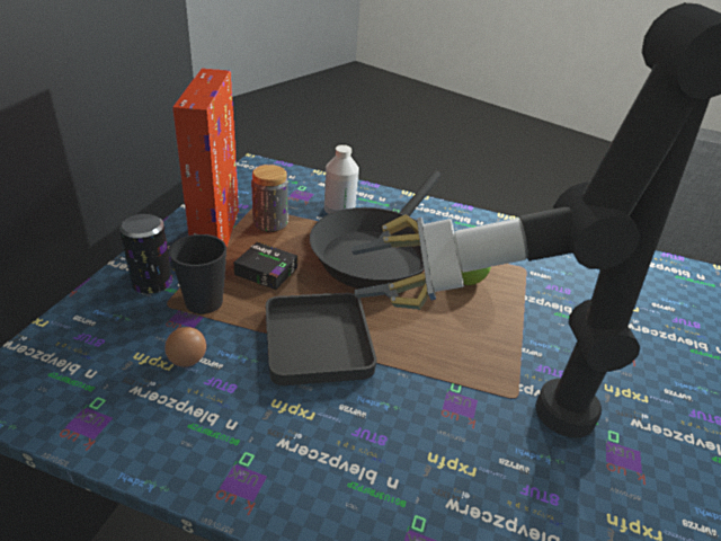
Out of the box located at column 266, row 265 and the bottle located at column 340, row 182, which one is the farther away? Tell me briefly.
The bottle, by depth.

Would you say the cup located at column 199, row 278 lies more than 200cm from where the camera is? Reply YES or NO.
NO

How far back from the lens is point column 696, row 28 in centimeters? Tell me briefly.
45.1cm from the camera.

Depth reading at the ball located at column 185, row 346 in centimeters? Tell me briefly.
About 76.6cm from the camera.

I want to know how far point column 718, row 72 is from the camera. Measure in centimeters. Tell me briefly.
Roughly 46.3cm.

Tell me how far into the scene point column 656, row 96 sits, measured from the camera. Measure in centimeters. Tell me briefly.
Somewhere near 49.0cm.

What's the depth to point column 640, row 275 in centimeters? Tell me briefly.
Roughly 60.7cm.

